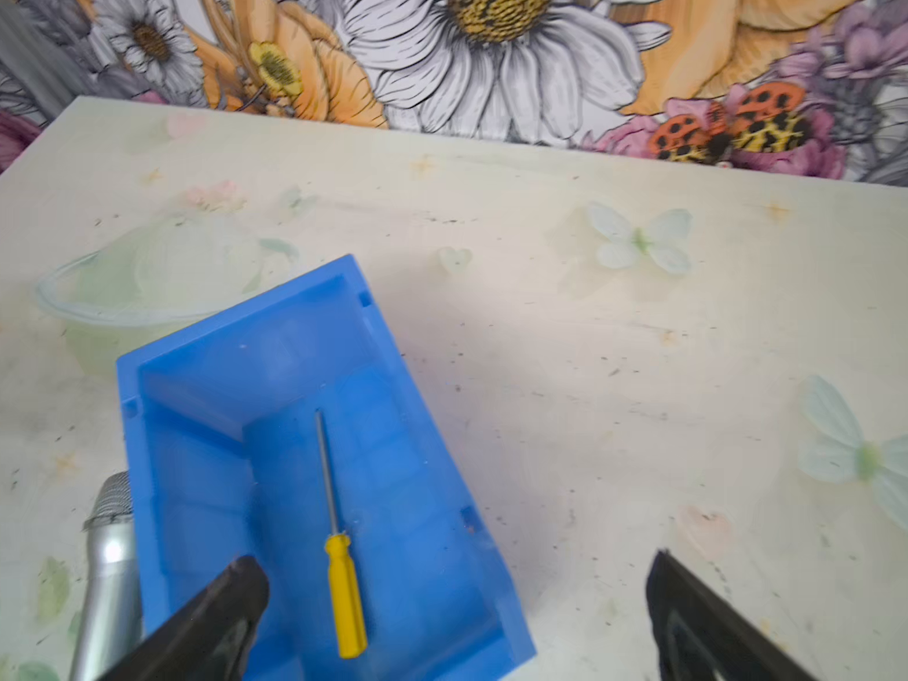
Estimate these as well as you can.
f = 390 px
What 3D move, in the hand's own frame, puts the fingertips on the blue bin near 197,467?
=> Left by 15.7 centimeters; down by 8.1 centimeters; forward by 12.6 centimeters
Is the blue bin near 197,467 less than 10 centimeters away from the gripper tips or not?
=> No
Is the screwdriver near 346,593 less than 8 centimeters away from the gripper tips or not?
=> No
